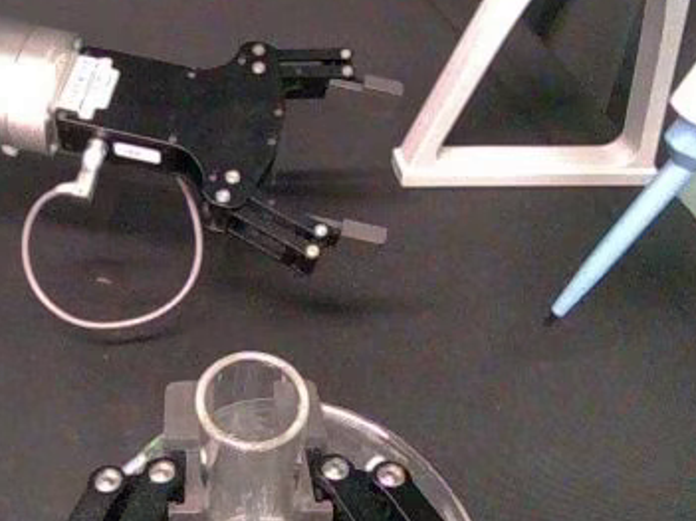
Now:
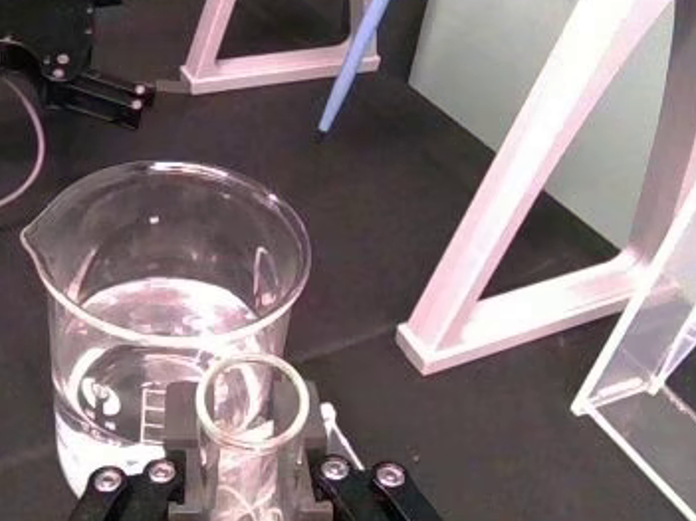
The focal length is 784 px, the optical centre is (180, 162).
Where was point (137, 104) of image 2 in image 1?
[313, 249]
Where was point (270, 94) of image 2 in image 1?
[501, 201]
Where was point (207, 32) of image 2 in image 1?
[435, 114]
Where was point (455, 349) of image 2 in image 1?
out of view
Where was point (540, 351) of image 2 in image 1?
out of view
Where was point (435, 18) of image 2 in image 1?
out of view
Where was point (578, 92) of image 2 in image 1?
out of view
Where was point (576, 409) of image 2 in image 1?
out of view
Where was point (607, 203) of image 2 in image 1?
out of view
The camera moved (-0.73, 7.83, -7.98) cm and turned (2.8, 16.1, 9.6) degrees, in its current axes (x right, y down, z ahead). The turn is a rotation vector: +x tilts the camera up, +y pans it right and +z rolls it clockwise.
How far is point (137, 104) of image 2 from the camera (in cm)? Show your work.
Same point in image 1: (313, 249)
Lens distortion: small
Without the rotation = (313, 249) rotated by (-2.8, -16.1, -9.6) degrees = (108, 282)
Shift in y = 282 - 104 = 178 px
Pixels from centre = 282 - 162 = 120 px
Depth = (focal length × move down - pixels from centre × move ahead) / shift = (784 × 7.83 - 120 × (-7.98)) / 178 = (6138.72 - (-957.6)) / 178 = 7096.32 / 178 = 39.9 cm
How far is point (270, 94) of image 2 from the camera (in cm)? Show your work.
Same point in image 1: (501, 201)
Lens distortion: small
Without the rotation = (501, 201) rotated by (-2.8, -16.1, -9.6) degrees = (271, 203)
Shift in y = 203 - 94 = 109 px
Pixels from centre = 203 - 162 = 41 px
Depth = (focal length × move down - pixels from centre × move ahead) / shift = (784 × 7.83 - 41 × (-7.98)) / 109 = (6138.72 - (-327.18)) / 109 = 6465.9 / 109 = 59.3 cm
